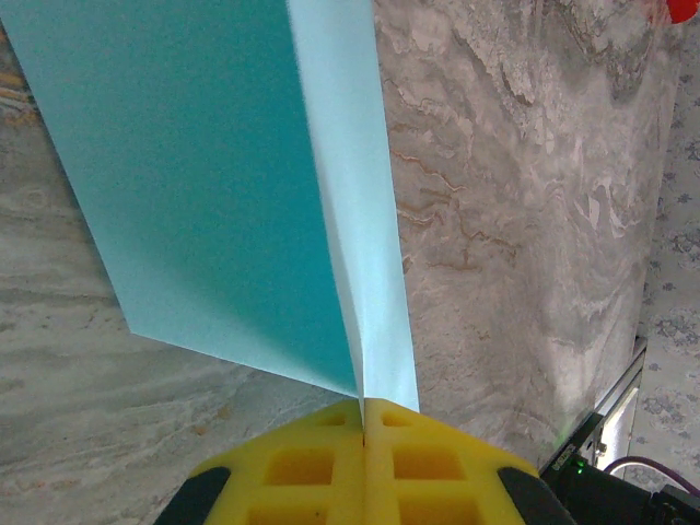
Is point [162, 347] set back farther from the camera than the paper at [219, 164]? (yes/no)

yes

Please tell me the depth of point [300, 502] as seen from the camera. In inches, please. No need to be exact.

2 in

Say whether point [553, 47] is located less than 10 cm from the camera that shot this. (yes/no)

no

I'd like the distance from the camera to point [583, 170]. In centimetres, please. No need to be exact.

30 cm

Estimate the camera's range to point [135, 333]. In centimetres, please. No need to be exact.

10 cm

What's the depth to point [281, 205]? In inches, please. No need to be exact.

3 in

